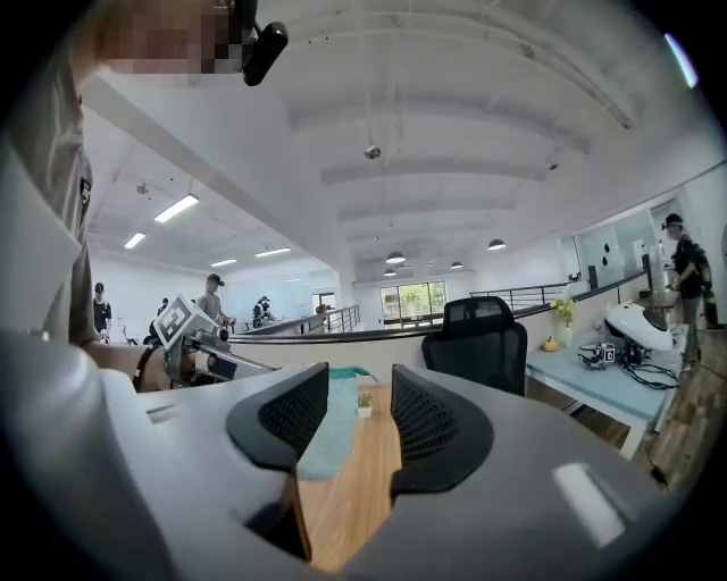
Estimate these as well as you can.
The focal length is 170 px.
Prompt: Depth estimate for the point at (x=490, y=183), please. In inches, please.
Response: 130 inches.

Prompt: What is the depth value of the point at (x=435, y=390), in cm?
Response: It's roughly 7 centimeters from the lens.

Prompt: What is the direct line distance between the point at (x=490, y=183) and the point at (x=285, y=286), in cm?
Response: I get 673 centimeters.

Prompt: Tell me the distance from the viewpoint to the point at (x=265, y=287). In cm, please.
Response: I'd estimate 556 centimeters.

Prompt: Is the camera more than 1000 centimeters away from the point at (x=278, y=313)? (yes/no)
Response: No

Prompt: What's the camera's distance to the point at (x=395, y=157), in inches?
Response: That's 109 inches.

